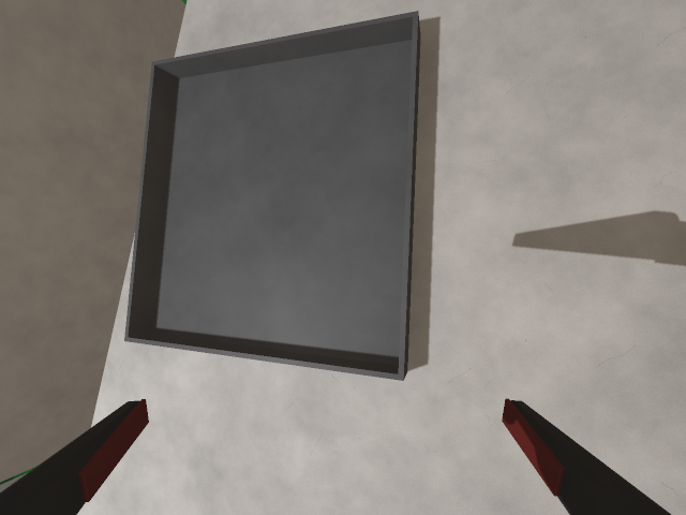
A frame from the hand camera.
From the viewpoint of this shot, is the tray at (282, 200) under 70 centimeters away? yes
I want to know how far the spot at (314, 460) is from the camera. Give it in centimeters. 29.6
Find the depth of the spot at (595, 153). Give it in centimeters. 25.1
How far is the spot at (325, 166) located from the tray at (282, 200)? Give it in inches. 2.1
